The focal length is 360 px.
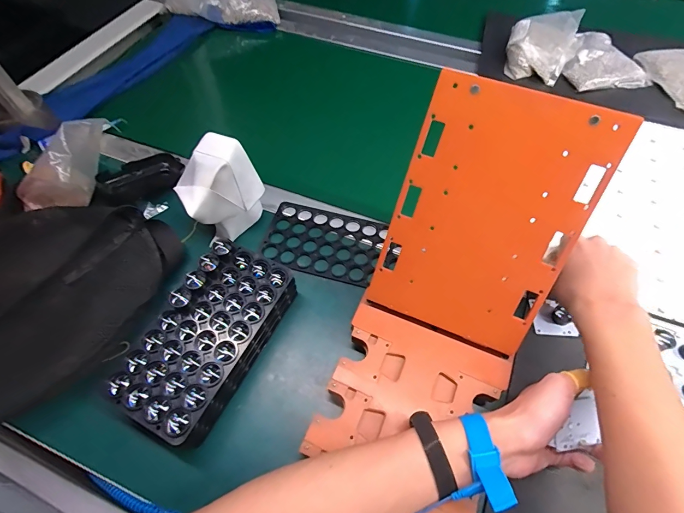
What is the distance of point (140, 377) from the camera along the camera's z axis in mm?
338

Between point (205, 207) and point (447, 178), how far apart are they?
0.26 m

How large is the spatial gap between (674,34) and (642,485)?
123.9 cm

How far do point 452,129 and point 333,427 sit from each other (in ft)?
0.97

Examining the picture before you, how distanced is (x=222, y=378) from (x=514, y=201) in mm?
318

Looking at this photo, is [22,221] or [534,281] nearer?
[534,281]

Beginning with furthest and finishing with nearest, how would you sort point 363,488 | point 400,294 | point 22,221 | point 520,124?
point 22,221 → point 400,294 → point 520,124 → point 363,488

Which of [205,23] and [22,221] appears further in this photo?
[205,23]

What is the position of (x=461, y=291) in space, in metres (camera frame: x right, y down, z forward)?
(0.120, 0.035, 0.357)

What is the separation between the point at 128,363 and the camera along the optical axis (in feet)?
1.13

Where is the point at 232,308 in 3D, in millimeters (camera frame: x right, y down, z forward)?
(-116, 55, 380)

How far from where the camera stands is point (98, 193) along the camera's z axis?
484 mm

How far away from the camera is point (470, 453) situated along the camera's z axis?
284mm

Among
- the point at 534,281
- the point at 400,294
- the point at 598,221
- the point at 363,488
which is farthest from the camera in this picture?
the point at 598,221

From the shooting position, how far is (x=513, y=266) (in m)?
0.34

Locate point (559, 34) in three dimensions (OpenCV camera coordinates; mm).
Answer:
(406, -415, 668)

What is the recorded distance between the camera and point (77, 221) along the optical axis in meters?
0.44

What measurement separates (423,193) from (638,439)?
0.798ft

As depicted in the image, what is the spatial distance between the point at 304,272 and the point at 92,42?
0.67 metres

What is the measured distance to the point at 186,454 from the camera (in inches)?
13.89

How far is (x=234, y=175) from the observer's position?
0.41 metres

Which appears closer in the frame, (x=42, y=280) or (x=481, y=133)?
(x=481, y=133)

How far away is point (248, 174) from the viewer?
442mm
